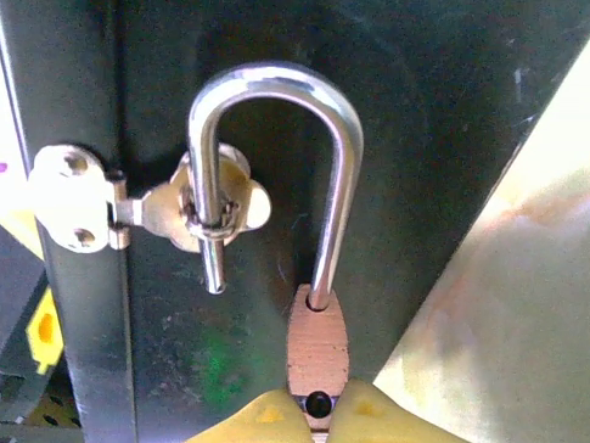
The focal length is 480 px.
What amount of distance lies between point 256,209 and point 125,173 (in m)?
0.02

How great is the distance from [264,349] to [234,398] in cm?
2.6

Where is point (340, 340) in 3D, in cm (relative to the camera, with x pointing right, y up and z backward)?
(0.9, -2.4, -9.5)

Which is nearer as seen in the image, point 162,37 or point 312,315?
point 162,37

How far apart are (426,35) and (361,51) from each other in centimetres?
1.0

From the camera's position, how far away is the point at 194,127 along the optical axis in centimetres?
6.6

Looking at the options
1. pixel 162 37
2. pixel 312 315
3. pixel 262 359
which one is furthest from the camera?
pixel 262 359

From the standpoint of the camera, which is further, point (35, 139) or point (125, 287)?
point (125, 287)

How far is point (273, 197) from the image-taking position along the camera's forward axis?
89 millimetres

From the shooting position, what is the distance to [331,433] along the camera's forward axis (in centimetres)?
7.2

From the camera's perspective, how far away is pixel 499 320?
0.300ft

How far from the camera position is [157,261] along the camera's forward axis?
0.10 m

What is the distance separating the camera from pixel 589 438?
70 millimetres

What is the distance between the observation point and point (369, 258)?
0.11 m

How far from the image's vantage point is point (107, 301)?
0.338ft

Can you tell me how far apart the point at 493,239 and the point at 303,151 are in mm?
44

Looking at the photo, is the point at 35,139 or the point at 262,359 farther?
the point at 262,359

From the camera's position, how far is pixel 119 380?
0.13m

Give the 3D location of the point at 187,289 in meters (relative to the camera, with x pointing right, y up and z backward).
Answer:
(-0.023, -0.015, -0.104)

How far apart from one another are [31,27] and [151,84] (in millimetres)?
17

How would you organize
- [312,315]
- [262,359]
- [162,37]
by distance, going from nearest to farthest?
[162,37] < [312,315] < [262,359]

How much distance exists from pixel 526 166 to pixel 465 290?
3.1cm

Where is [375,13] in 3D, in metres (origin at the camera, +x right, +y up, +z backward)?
(0.012, 0.030, -0.069)
